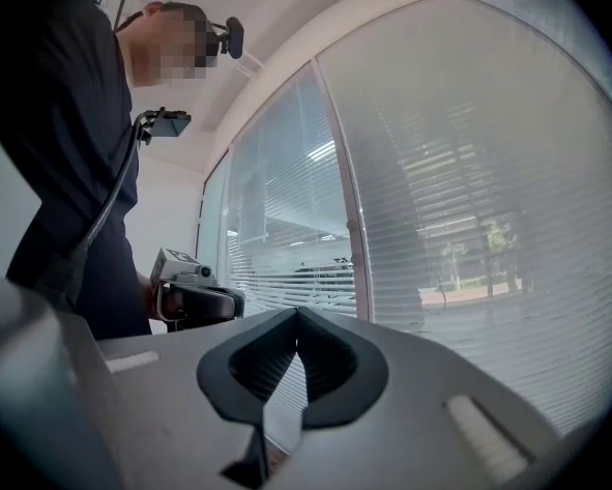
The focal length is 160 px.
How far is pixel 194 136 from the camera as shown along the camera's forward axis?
177.8cm

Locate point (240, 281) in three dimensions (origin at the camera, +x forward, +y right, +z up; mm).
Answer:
(889, -386, -221)

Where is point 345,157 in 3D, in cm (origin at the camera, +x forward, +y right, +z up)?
(47.6, 13.6, 29.2)

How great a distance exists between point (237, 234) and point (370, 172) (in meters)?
0.848

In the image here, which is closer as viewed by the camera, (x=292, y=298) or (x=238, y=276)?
(x=292, y=298)

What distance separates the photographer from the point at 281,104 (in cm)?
80.0

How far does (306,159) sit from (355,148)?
0.243m

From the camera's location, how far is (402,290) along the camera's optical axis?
1.143ft

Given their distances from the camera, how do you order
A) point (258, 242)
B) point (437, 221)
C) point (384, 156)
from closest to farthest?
point (437, 221), point (384, 156), point (258, 242)

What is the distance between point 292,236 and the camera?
643 mm

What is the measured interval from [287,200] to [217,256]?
30.77 inches

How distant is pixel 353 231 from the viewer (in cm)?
44.0

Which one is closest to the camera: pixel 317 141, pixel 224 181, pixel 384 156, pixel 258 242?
pixel 384 156

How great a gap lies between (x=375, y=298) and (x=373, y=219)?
0.697ft

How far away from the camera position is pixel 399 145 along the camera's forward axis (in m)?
0.360

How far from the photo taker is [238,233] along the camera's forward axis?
952mm

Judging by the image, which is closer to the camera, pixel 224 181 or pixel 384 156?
pixel 384 156

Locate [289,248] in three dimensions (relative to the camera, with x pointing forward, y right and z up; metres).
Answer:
(0.648, -0.069, -0.013)

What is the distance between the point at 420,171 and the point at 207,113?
2.728 m

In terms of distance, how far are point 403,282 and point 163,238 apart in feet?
6.875

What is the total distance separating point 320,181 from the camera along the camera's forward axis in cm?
56.2

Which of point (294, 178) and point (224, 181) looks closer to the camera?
point (294, 178)

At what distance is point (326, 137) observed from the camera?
0.547 metres
